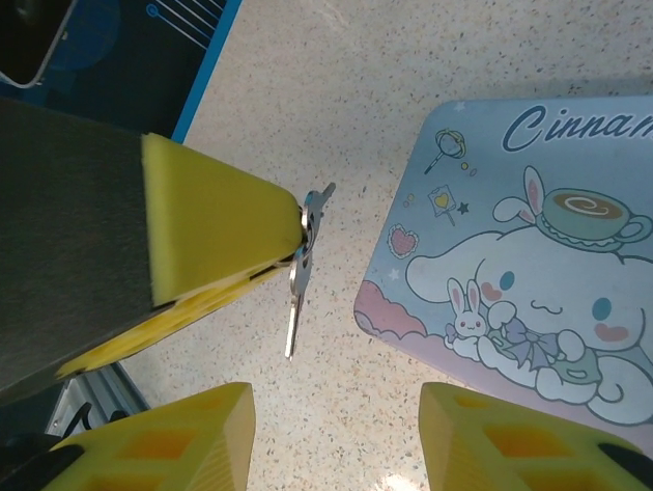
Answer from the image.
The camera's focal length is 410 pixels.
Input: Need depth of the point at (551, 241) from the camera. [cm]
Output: Approximately 15.8 centimeters.
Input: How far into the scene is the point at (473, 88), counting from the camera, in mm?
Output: Estimated at 296 millimeters.
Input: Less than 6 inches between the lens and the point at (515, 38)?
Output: No.
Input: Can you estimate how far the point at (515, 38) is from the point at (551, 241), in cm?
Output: Looks like 19.6 centimeters.
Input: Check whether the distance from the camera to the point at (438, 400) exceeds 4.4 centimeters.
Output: Yes.
